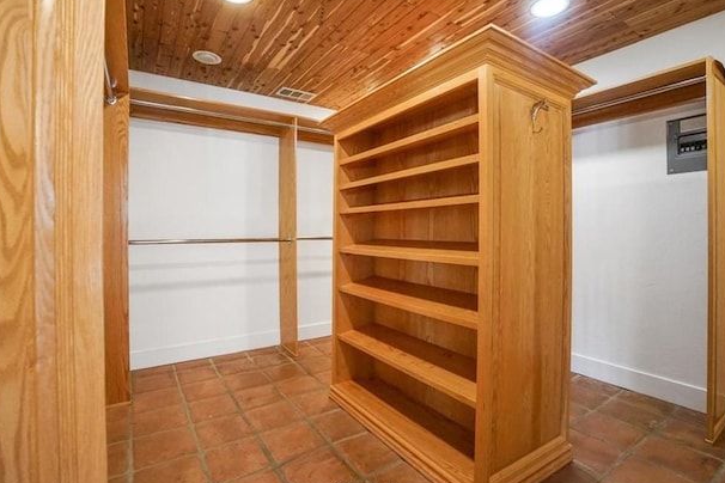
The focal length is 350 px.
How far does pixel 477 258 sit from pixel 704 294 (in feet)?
5.96

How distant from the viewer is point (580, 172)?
2.67m

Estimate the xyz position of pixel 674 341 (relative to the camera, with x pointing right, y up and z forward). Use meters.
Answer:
(2.02, -0.65, 2.20)

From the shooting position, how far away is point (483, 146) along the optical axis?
1312 millimetres

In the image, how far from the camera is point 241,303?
10.5 ft

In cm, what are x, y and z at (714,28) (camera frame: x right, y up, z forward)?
(207, 125, 202)

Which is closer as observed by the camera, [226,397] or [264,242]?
[226,397]

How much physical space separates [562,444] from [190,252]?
2.91 metres

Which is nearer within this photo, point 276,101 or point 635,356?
point 635,356

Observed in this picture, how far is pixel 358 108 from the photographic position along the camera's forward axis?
6.61 feet

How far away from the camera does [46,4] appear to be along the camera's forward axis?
481mm

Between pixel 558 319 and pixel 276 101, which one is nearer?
pixel 558 319

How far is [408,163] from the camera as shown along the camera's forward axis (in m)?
2.08

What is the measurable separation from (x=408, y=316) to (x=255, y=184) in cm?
198

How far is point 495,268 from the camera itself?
132 centimetres

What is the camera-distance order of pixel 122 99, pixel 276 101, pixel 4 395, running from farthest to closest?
pixel 276 101 → pixel 122 99 → pixel 4 395

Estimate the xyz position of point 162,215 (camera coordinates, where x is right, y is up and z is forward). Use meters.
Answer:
(-1.64, 0.21, 2.87)

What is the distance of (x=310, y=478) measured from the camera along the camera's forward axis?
5.10 ft

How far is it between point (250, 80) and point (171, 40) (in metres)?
0.75

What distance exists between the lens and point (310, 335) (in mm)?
3597

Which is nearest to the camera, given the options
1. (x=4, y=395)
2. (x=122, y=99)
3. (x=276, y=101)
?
(x=4, y=395)

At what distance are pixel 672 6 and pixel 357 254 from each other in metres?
2.25

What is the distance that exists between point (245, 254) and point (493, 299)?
2491 millimetres
